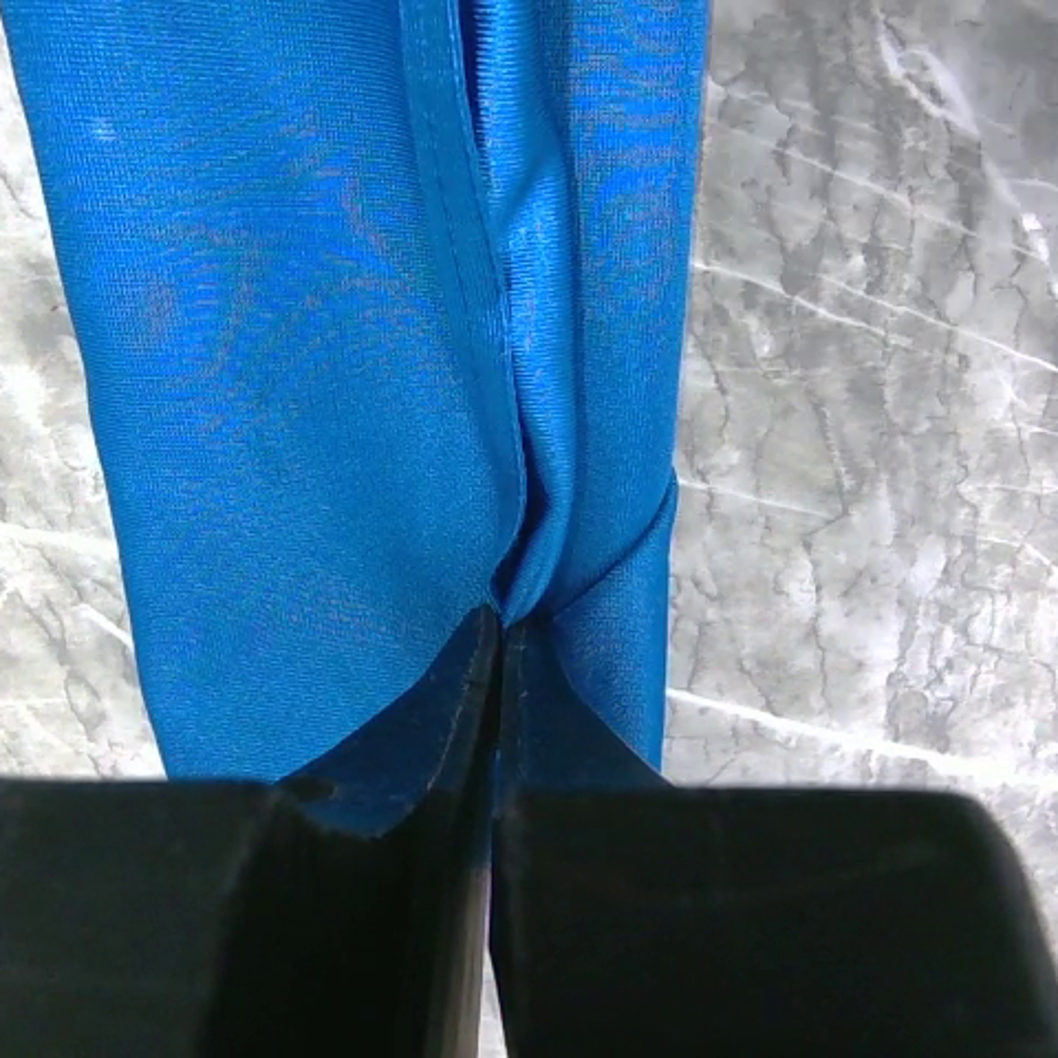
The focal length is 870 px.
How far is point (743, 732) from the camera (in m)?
0.172
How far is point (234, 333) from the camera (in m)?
0.123
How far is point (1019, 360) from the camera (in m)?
0.146
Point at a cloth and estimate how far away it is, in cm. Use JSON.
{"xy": [373, 236], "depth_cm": 12.1}
